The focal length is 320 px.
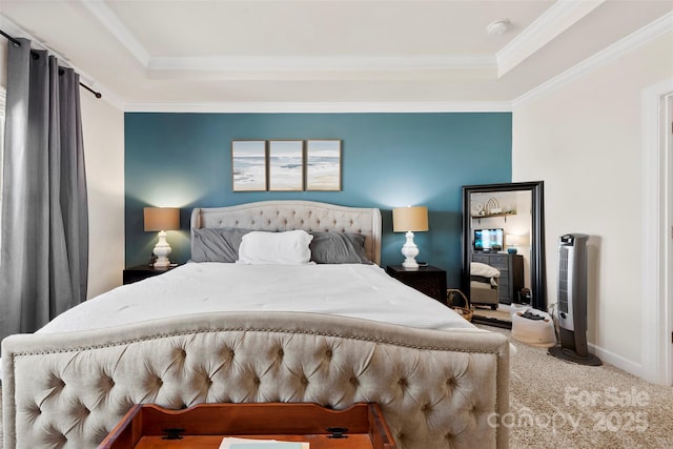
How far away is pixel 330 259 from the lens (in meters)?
3.02

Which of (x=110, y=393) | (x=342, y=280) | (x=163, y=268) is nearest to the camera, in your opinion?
(x=110, y=393)

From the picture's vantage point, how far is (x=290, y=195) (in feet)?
11.9

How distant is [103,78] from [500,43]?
141 inches

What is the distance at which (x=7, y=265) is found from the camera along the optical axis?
6.98 ft

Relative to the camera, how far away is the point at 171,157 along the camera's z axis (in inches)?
141

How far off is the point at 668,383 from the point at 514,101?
2.85 metres

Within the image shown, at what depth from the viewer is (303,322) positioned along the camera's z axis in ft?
3.77

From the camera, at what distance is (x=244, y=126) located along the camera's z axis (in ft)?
11.8

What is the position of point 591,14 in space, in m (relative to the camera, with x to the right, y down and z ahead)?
(1.64, -1.35, 2.05)

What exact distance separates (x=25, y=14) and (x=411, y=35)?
268 centimetres

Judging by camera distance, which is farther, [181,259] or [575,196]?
[181,259]

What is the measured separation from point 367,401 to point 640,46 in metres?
3.06

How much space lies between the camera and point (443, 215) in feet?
12.2

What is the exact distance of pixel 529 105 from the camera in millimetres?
3438

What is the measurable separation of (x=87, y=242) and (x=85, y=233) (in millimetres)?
76

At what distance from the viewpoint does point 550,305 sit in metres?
3.11

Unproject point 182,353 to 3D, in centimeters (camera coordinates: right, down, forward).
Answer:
(-55, 46, 114)

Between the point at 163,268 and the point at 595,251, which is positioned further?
the point at 163,268

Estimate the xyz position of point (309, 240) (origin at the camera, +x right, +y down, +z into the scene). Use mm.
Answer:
(-257, 151, 3059)

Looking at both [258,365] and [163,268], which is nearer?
[258,365]

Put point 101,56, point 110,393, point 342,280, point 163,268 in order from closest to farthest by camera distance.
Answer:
point 110,393
point 342,280
point 101,56
point 163,268

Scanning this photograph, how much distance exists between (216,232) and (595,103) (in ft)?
11.8
